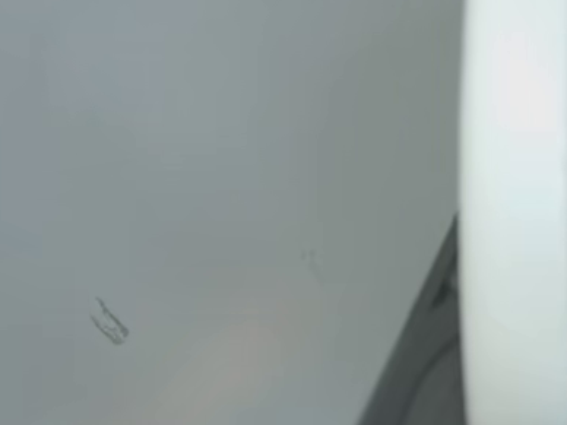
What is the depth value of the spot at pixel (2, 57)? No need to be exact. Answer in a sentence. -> From the viewpoint of this photo, the spot at pixel (2, 57) is 27 cm away.
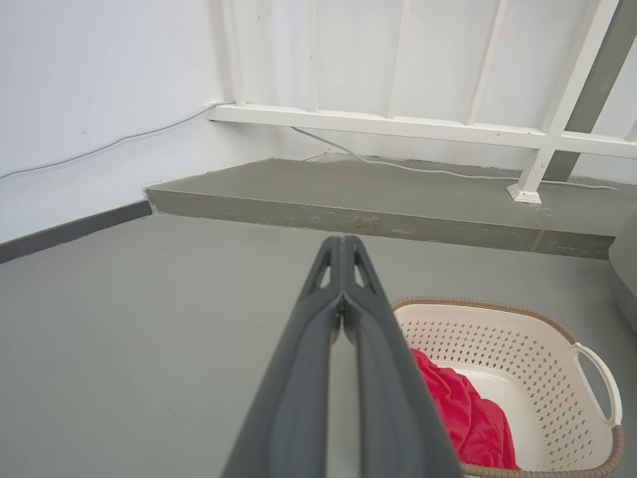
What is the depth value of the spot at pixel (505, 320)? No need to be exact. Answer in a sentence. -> From the viewpoint of this photo, the spot at pixel (505, 320) is 50 cm away.
